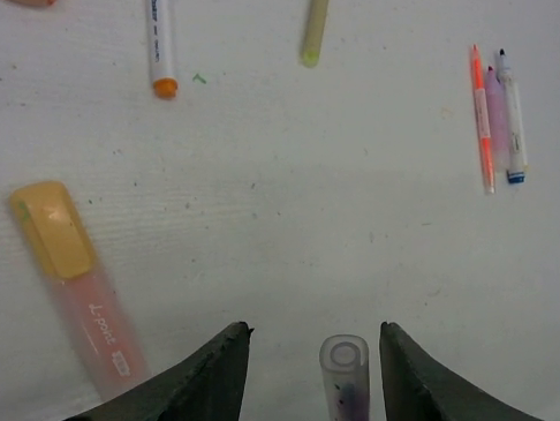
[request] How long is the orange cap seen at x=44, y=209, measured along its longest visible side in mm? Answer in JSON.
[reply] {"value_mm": 45}
